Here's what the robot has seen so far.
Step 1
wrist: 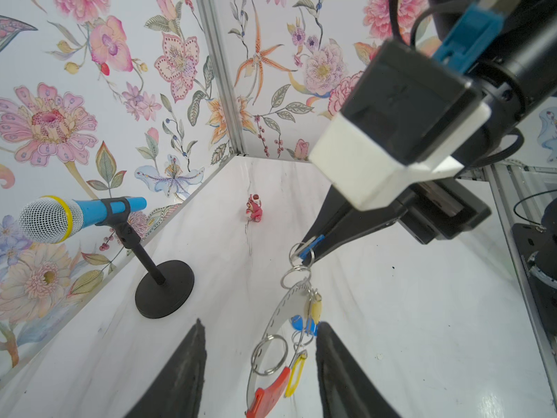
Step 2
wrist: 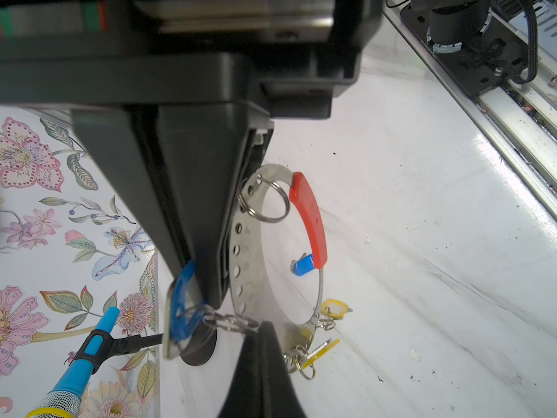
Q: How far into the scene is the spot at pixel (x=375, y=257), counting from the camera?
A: 13.7 inches.
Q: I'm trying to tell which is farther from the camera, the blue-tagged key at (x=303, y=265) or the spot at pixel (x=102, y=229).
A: The spot at pixel (x=102, y=229) is further away.
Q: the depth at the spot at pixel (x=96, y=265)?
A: Roughly 21.7 inches.
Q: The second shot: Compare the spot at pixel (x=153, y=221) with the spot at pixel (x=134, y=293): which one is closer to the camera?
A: The spot at pixel (x=153, y=221) is in front.
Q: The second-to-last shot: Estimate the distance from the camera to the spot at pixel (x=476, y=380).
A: Roughly 12.4 inches.
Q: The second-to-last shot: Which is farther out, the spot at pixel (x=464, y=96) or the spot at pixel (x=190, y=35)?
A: It's the spot at pixel (x=190, y=35).
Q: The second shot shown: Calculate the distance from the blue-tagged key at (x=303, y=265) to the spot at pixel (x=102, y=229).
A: Close to 21.7 inches.
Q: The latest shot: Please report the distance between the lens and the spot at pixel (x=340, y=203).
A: It's 15.4 inches away.
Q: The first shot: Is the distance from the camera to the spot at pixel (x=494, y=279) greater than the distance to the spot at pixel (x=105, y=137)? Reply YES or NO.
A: NO.
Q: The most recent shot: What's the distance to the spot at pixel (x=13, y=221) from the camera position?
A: That's 17.6 inches.
